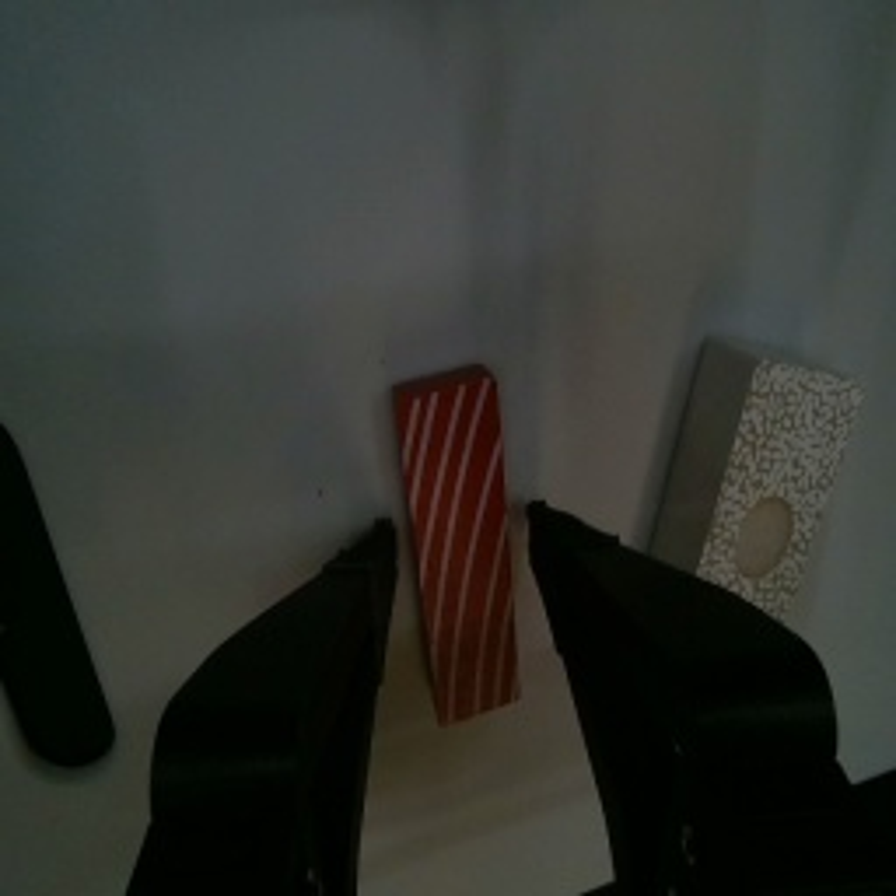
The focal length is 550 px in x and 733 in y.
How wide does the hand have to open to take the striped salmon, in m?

0.024 meters.

